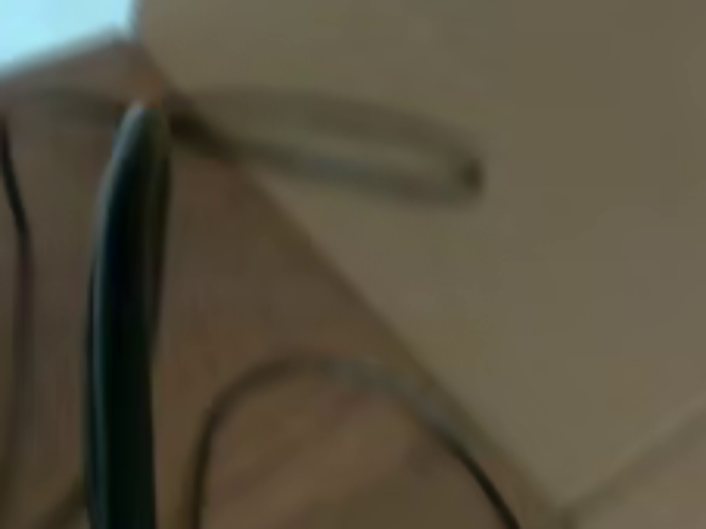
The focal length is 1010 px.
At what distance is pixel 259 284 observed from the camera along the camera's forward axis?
579 mm

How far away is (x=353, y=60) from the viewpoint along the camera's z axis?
54.3 centimetres

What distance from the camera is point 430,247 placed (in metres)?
0.56

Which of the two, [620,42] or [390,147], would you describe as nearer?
[620,42]

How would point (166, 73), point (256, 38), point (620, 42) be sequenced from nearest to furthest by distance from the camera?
point (620, 42), point (256, 38), point (166, 73)

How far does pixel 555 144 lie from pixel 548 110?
1.6 centimetres

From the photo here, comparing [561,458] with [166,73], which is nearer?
[561,458]

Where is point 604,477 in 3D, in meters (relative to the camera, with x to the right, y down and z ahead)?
(0.118, 0.105, 0.532)

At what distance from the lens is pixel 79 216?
0.57 meters

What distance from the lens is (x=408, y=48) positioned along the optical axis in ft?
1.69

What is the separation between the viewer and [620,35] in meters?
0.43

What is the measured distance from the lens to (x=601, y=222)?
476 millimetres

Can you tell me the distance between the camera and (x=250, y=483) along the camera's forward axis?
50.1cm

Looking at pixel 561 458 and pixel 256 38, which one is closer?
pixel 561 458

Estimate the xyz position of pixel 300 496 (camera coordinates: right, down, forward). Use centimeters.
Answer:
(-2.7, 11.5, 50.7)

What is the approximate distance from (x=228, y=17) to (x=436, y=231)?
180 millimetres

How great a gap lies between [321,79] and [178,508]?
0.24 meters

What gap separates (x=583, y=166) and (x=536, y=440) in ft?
0.51

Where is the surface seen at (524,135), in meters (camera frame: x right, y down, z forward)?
(0.072, -0.057, 0.486)

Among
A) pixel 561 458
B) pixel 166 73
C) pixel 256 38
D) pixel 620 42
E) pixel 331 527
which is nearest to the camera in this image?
pixel 620 42

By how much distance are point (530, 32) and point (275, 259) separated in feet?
0.65

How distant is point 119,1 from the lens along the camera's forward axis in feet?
2.18

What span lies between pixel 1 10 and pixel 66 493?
0.30 meters
